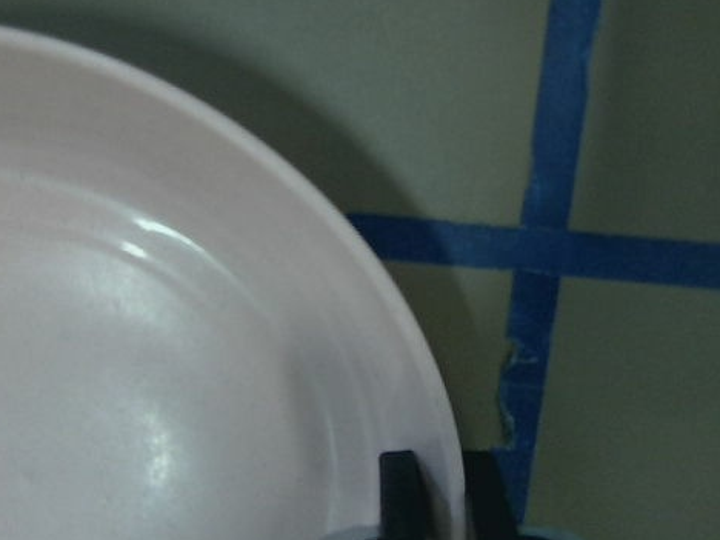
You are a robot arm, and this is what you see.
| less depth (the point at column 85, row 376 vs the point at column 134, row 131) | the point at column 134, row 131 |
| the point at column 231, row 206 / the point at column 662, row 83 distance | 3.5 inches |
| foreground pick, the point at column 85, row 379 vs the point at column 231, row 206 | the point at column 231, row 206 |
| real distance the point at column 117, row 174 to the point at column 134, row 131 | 0.5 inches |
